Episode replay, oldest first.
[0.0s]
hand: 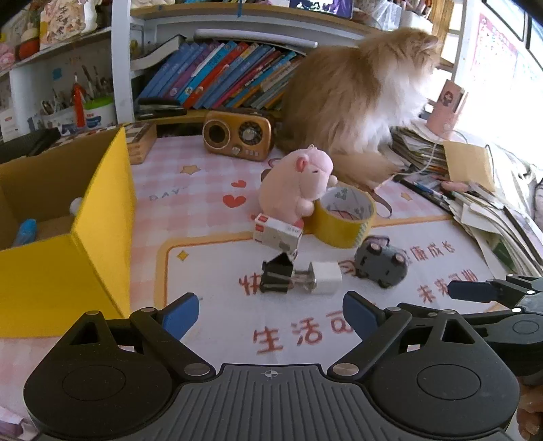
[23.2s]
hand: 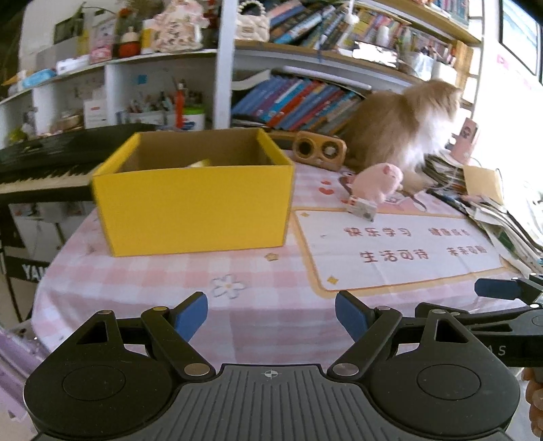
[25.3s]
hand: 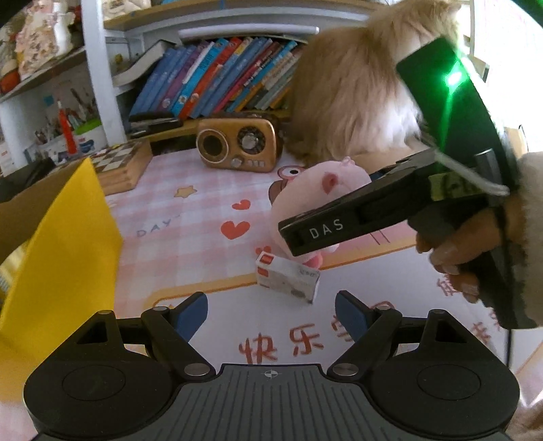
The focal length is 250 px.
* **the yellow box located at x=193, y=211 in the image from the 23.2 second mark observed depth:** 28 cm.
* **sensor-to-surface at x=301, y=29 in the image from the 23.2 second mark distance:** 58 cm.
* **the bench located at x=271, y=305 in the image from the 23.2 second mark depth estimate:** 26 cm.
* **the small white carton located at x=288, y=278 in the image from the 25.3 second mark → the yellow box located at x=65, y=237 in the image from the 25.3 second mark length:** 18 cm.
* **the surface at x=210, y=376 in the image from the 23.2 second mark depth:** 6 cm.
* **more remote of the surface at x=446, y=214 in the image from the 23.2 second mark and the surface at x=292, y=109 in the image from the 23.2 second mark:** The surface at x=292, y=109 in the image from the 23.2 second mark.
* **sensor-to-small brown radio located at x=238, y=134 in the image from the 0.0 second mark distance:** 43 cm.
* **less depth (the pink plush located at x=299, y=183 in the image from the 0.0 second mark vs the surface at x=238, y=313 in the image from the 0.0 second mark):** The surface at x=238, y=313 in the image from the 0.0 second mark.
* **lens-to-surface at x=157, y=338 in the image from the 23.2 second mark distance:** 7 cm.
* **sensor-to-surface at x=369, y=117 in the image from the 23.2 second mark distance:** 60 cm.
